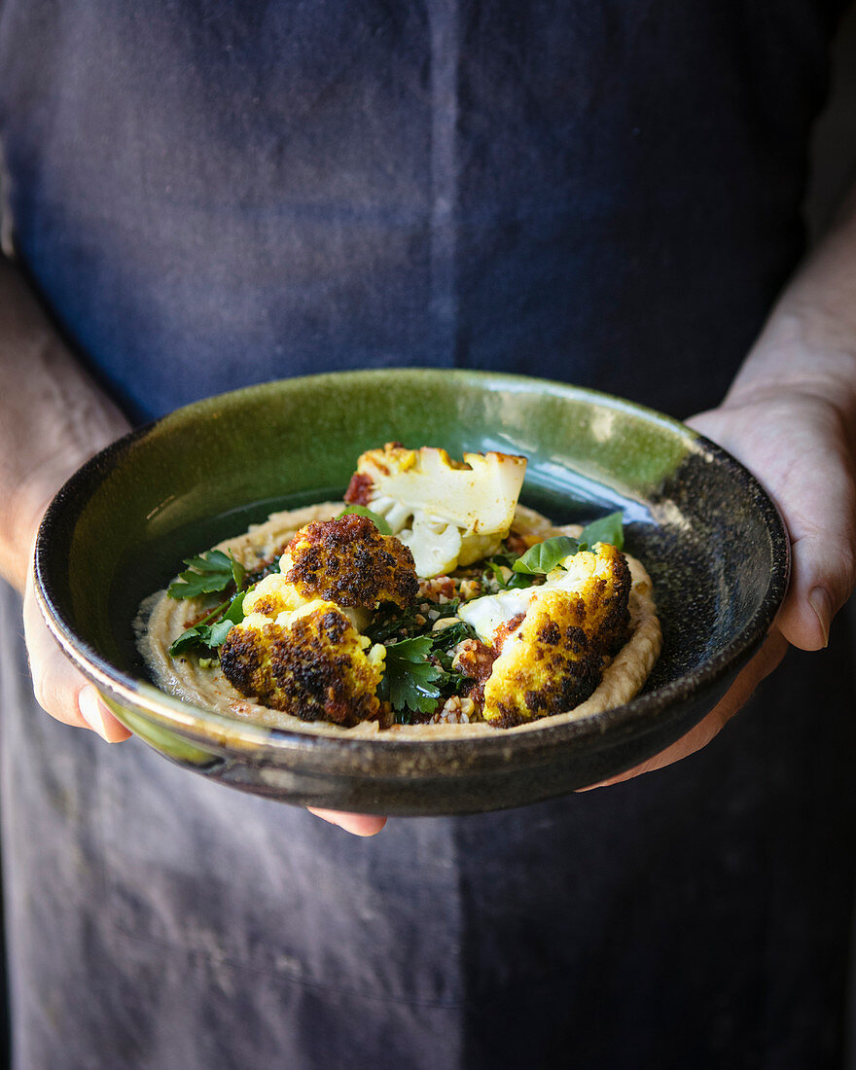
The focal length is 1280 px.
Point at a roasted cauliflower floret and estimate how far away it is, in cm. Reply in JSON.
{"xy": [553, 637], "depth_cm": 38.1}
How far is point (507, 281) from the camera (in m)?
0.512
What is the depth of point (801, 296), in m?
0.554
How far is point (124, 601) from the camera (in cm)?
42.5
